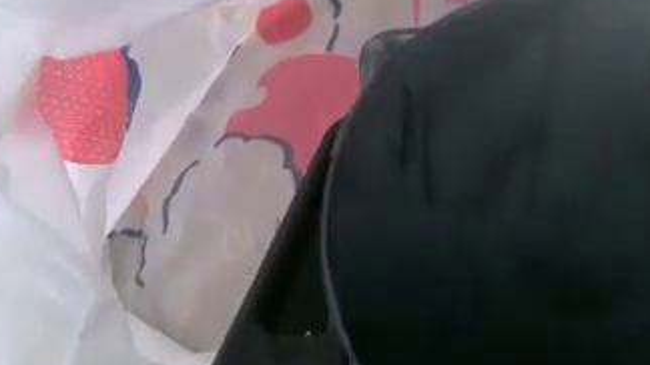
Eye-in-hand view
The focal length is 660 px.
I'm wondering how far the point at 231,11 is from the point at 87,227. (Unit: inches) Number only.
2.9

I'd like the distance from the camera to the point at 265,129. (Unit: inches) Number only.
7.6

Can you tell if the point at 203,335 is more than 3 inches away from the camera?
Yes.

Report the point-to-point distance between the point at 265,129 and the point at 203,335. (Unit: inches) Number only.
2.3

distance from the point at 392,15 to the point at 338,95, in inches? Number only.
1.2

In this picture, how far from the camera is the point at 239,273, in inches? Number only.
7.2

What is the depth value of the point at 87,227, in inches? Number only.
7.7

